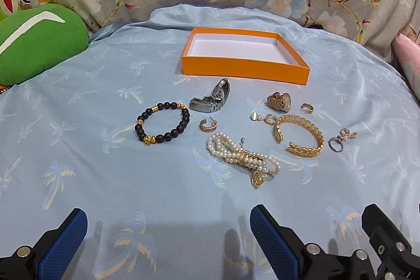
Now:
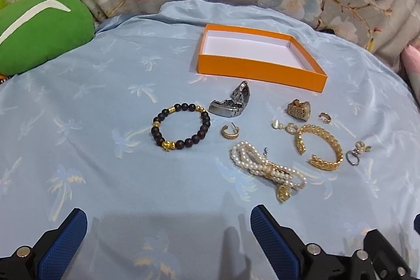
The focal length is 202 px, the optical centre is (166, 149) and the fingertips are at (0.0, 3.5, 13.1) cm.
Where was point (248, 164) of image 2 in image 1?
[222, 153]
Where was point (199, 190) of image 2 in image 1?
[176, 178]
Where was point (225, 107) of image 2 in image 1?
[205, 103]
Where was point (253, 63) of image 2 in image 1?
[236, 61]
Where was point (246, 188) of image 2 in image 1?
[220, 175]
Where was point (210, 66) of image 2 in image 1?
[194, 67]
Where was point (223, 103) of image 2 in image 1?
[203, 99]
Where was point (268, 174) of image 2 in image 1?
[241, 161]
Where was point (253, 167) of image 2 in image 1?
[227, 155]
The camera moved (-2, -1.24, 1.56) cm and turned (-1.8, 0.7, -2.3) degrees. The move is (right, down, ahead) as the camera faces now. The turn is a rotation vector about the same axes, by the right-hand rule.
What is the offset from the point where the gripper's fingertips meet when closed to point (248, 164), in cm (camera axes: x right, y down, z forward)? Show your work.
In image 1: (222, 153)
Lens distortion: too large to triangulate
Depth by eye ≈ 15.8 cm
Right of the camera ≈ 6.8 cm
Down from the camera ≈ 1.3 cm
From the fingertips = (right, down, depth) − fingertips = (6.8, 1.3, 15.8) − (0.0, 3.5, 13.1) = (6.8, -2.2, 2.7) cm
Between the fingers? no
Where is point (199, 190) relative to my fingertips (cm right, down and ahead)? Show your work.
In image 1: (176, 178)
Lens distortion: small
Corrected for the turn = (176, 178) rotated by (1.8, -0.7, 2.3) degrees = (172, 172)
Parallax in x = 172 − 199 = -27 px
Pixels from centre = 172 − 166 = 6 px
Depth = (focal length × move right − pixels from centre × move ahead) / parallax = (202 × (-2) − 6 × 1.56) / (-27) = (-404 − 9.36) / (-27) = -413.36 / (-27) = 15.3 cm
Right of the camera = (x − centre x) × depth / focal length = (199 − 166) × 15.3 / 202 = 2.5 cm
Down from the camera = (y − centre y) × depth / focal length = (190 − 149) × 15.3 / 202 = 3.1 cm
From the fingertips = (right, down, depth) − fingertips = (2.5, 3.1, 15.3) − (0.0, 3.5, 13.1) = (2.5, -0.4, 2.2) cm
Between the fingers? no
